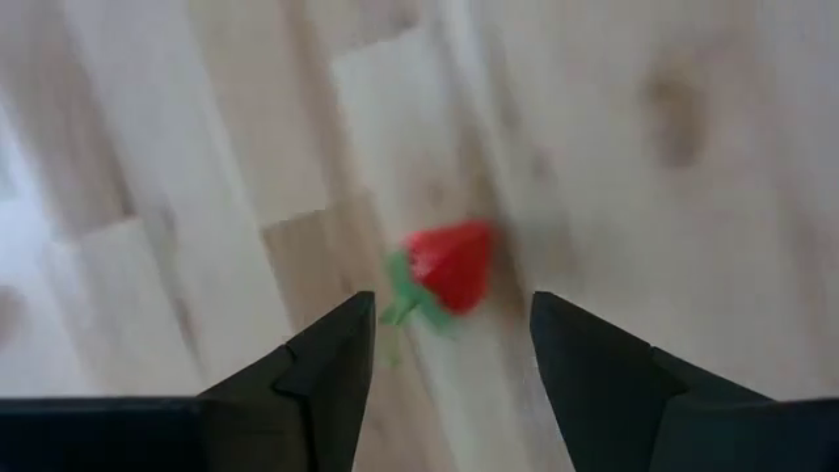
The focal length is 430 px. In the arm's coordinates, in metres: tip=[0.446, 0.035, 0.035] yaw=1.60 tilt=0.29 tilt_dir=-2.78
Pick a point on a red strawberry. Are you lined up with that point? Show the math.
Red strawberry: at (448, 266)
Where the gripper would land: (463, 287)
Offset right in the picture ≈ -0.005 m
Offset up in the picture ≈ 0.008 m
Picture right, in the arm's axes = (cos(yaw), sin(yaw)) = (cos(1.60), sin(1.60)) = (-0.029, 1.000)
Picture up, in the arm's axes = (-sin(yaw), cos(yaw)) = (-1.000, -0.029)
Move = offset right × picture right + offset up × picture up = -0.005 × (-0.029, 1.000) + 0.008 × (-1.000, -0.029) = (-0.008, -0.005) m
New position = tip + move = (0.446, 0.035) + (-0.008, -0.005) = (0.438, 0.030) m
Length of the move = √((-0.008)² + (-0.005)²) = 0.009 m
Lined up (within 0.02 m)? 0.009 < 0.02, so yes
